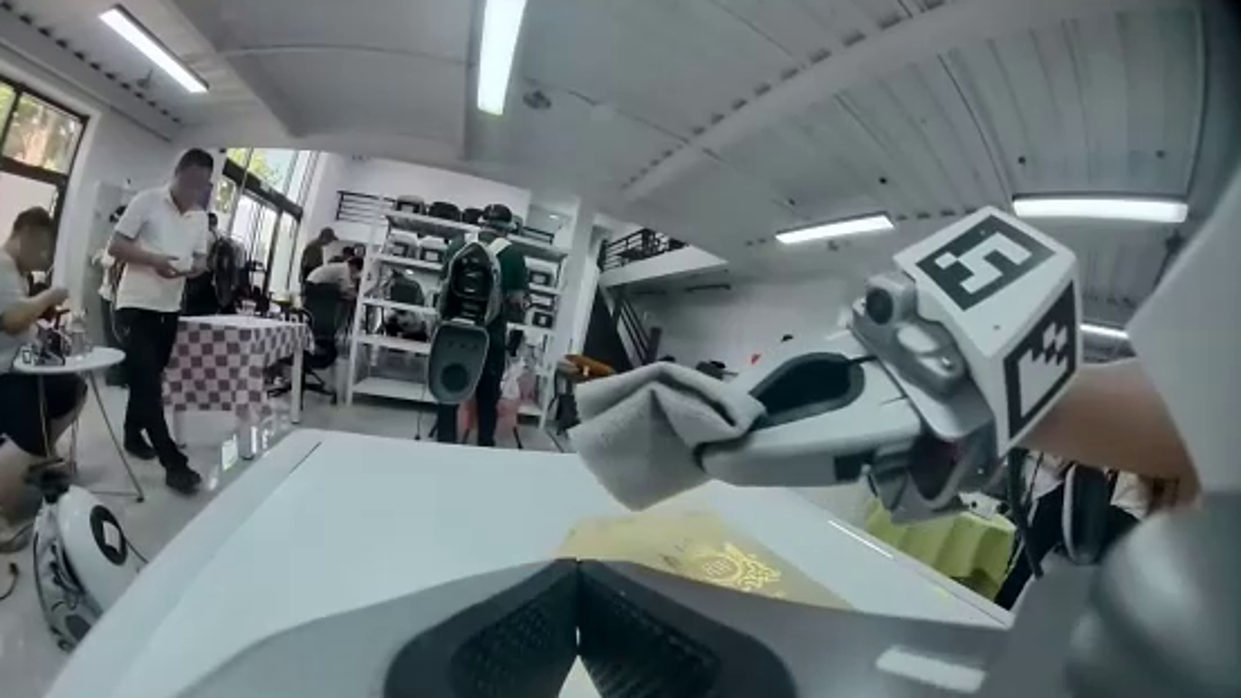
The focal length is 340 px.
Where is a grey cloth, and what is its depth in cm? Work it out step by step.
Pixel: (649, 420)
Edges: (601, 478), (696, 373)
Apparent size = √((696 - 601)² + (478 - 373)²) = 142 px
Physical size ≈ 6.9 cm
Depth = focal length × physical size / apparent size = 340 × 6.9 / 142 = 16.5 cm
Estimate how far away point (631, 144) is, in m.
2.834
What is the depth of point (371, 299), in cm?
294.2
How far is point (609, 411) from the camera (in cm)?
16.3
